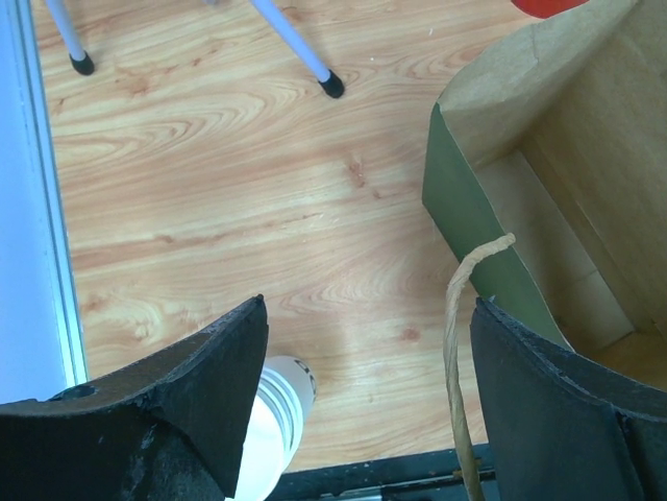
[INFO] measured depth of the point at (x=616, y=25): 7.7 inches
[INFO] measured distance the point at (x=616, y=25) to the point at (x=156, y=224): 17.4 inches
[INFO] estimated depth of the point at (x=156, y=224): 19.5 inches
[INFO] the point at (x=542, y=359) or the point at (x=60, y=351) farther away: The point at (x=60, y=351)
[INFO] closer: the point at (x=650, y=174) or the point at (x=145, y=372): The point at (x=145, y=372)
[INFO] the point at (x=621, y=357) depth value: 14.3 inches
